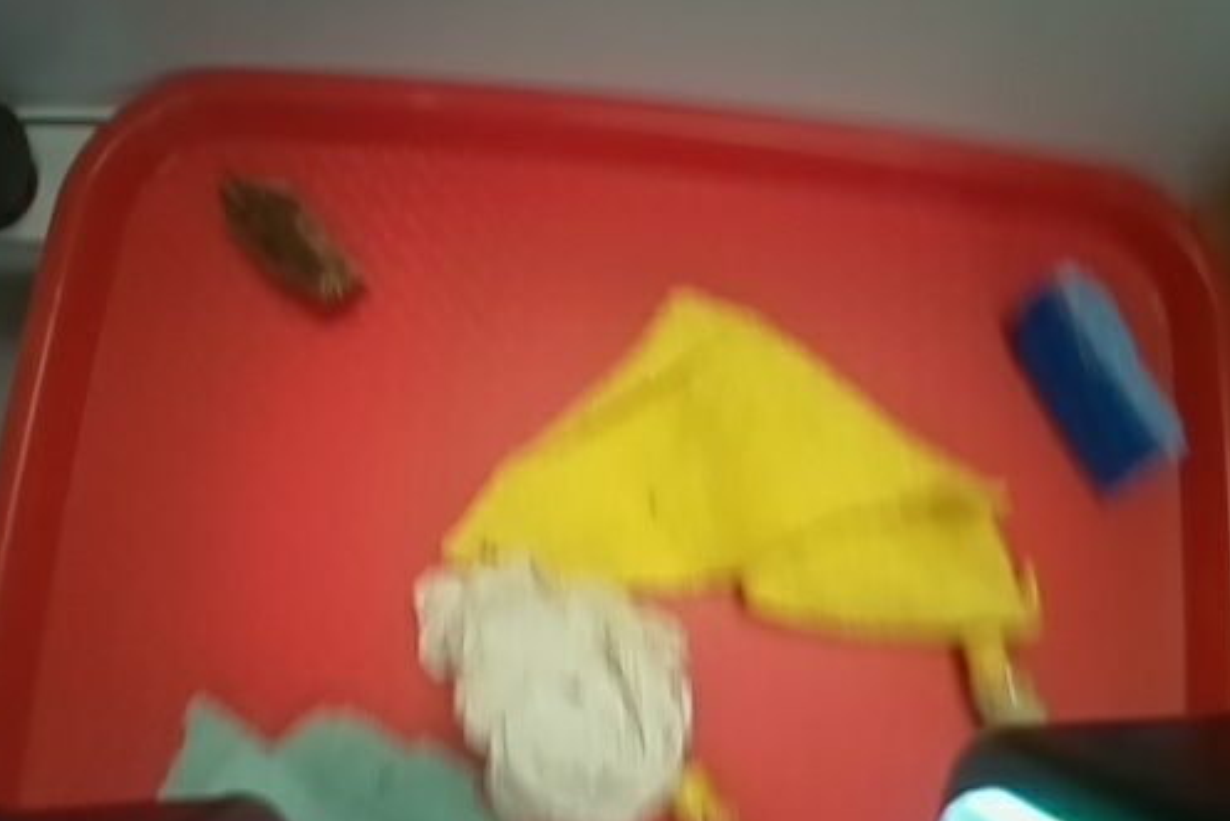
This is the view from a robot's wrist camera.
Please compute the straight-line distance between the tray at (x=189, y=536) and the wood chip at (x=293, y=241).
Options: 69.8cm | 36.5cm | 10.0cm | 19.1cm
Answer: 10.0cm
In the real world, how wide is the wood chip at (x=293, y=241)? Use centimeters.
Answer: 2.3cm
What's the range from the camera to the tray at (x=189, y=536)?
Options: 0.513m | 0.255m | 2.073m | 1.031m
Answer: 0.255m
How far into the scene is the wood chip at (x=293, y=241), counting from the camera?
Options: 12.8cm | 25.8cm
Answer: 25.8cm
